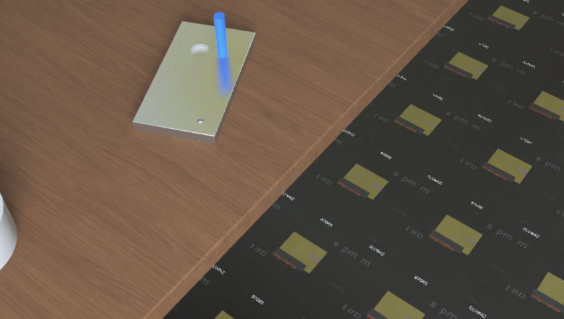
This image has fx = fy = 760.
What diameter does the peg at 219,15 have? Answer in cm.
1.3
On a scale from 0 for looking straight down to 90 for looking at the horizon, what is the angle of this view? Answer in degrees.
40
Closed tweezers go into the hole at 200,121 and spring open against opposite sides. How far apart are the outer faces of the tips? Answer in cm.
0.7
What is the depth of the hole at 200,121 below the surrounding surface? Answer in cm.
0.4
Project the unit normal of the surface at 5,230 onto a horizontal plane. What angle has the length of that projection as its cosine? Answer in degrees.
0
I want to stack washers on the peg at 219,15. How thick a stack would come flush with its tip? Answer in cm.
6.0
